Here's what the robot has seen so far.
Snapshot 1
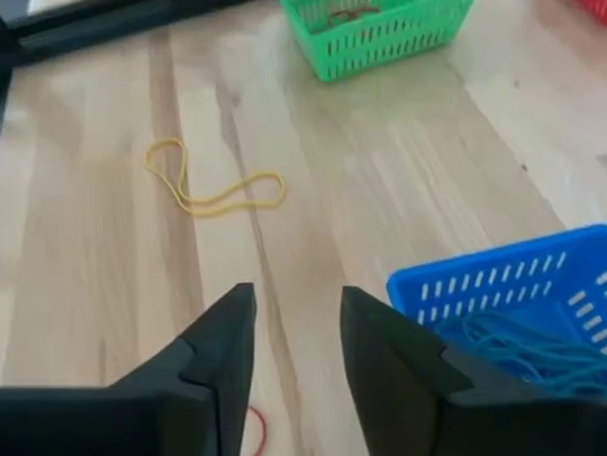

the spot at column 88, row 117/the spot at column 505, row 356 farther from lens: The spot at column 88, row 117.
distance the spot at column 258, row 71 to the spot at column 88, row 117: 6.6 inches.
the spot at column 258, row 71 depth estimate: 15.5 inches.
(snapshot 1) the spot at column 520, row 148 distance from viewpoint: 12.5 inches.
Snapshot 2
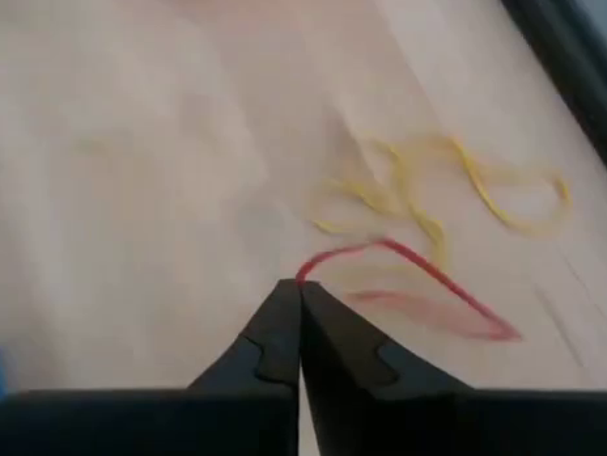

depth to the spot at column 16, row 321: 7.9 inches.
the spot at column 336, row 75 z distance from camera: 9.2 inches.
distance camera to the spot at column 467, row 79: 9.3 inches.
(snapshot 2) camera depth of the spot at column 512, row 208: 8.8 inches.
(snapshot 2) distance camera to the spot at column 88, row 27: 9.2 inches.
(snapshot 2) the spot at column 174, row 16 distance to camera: 9.3 inches.
